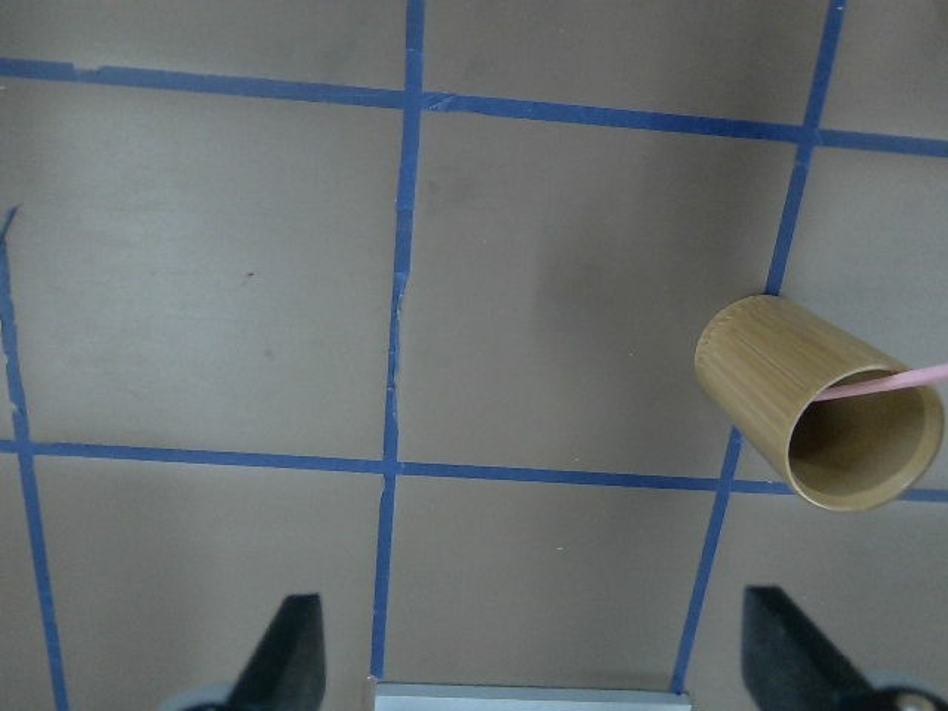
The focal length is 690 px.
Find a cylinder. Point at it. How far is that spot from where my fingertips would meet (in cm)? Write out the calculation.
Where the fingertips would meet: pixel (527, 605), depth ~ 16.0 cm
Cylinder: pixel (850, 452), depth ~ 38.4 cm
Ahead = object depth - fingertip depth = 38.4 - 16.0 = 22.4 cm
Right of the fingertips ~ 19.8 cm
Down from the fingertips ~ -0.5 cm
Distance = sqrt(ahead**2 + right**2 + down**2) = sqrt(22.4**2 + 19.8**2 + (-0.5)**2) = 29.9 cm
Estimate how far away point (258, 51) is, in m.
0.387
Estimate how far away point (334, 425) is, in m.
0.468
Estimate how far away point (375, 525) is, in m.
0.496
